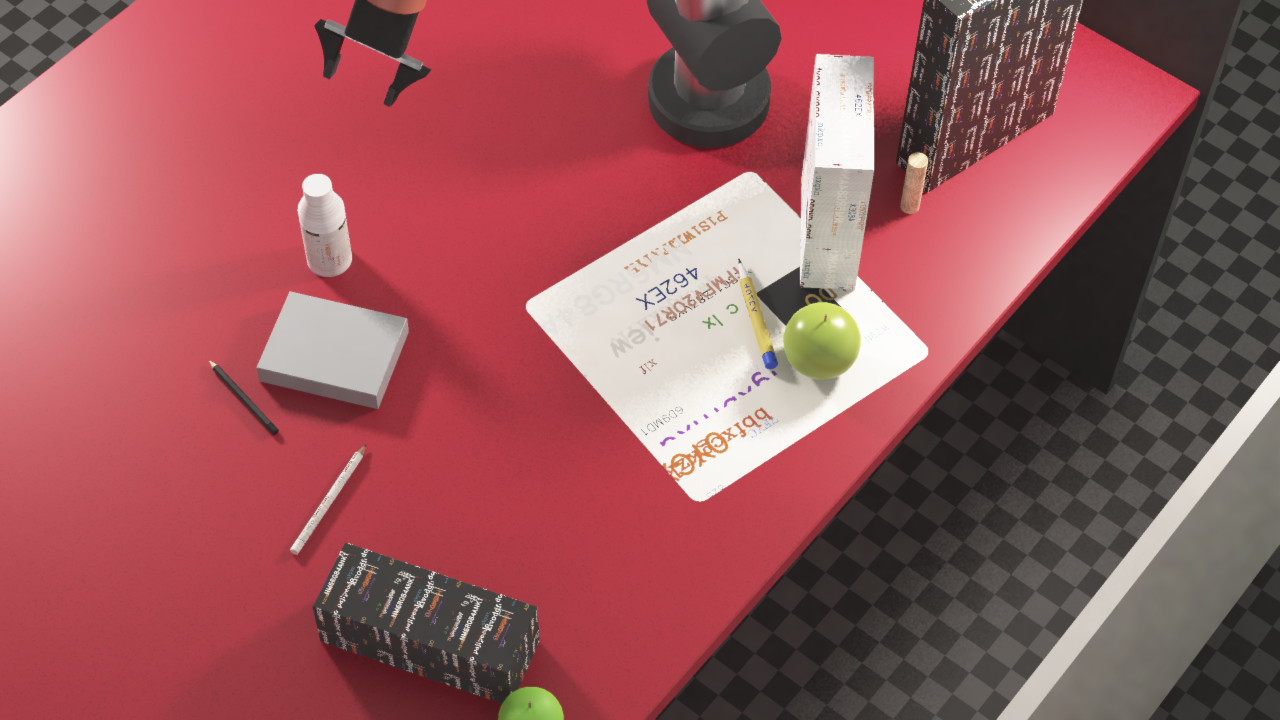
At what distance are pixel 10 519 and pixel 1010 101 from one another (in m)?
1.144

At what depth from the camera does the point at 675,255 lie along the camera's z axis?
95.98 inches

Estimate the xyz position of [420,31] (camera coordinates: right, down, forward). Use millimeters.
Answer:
(-255, -382, 2614)

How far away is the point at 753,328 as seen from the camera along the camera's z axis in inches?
93.59

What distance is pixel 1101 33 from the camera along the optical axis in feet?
8.601

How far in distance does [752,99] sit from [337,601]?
773 millimetres

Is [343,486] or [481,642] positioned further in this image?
[343,486]

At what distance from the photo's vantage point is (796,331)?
230.7cm

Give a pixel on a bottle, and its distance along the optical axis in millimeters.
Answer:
(324, 227), 2344 millimeters

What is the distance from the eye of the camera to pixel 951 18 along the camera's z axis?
2.270 metres

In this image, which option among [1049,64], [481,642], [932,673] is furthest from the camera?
[932,673]

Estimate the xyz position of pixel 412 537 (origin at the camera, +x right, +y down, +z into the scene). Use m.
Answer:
(-0.226, 0.177, 2.239)

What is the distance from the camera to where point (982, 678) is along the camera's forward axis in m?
2.853

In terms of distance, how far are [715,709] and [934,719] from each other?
0.275 meters

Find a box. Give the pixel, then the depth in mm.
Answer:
(426,623), 2106 mm

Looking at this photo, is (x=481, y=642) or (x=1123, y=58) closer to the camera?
(x=481, y=642)

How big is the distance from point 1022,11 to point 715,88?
341 mm

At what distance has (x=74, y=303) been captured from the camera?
7.849 feet

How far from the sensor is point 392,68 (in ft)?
8.471
